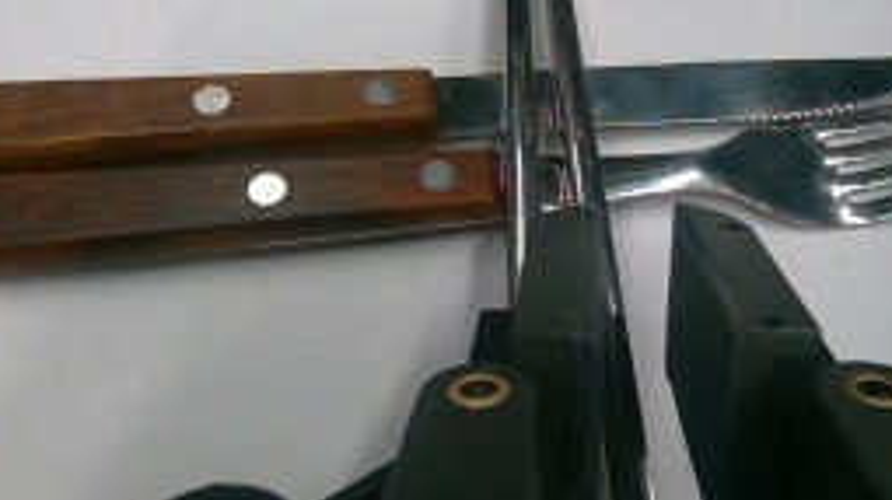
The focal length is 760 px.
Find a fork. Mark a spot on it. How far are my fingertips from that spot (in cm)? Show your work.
Where the fingertips would meet: pixel (628, 271), depth ≈ 11.4 cm
Fork: pixel (848, 169), depth ≈ 14.1 cm
Forward = object depth - fingertip depth = 14.1 - 11.4 = 2.7 cm
Right of the fingertips ≈ 4.3 cm
Down from the fingertips ≈ -1.7 cm
Distance = √(forward² + right² + down²) = √(2.7² + 4.3² + (-1.7)²) = 5.4 cm
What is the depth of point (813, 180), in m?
0.139
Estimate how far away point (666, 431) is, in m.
0.101
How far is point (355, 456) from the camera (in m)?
0.111
